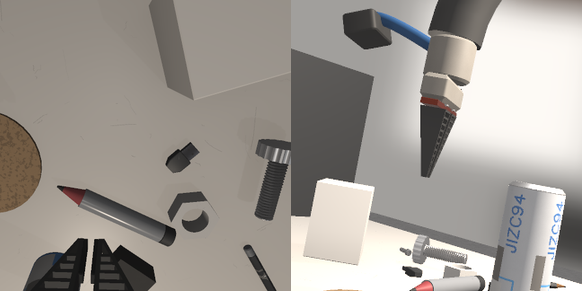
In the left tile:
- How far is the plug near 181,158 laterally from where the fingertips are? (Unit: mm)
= right by 73
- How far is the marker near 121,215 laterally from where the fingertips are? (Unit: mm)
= right by 19
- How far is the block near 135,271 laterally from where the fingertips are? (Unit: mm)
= right by 35
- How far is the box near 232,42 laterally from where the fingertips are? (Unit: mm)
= right by 75
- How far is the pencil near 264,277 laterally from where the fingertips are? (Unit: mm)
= right by 169
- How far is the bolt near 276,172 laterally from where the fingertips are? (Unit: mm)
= right by 151
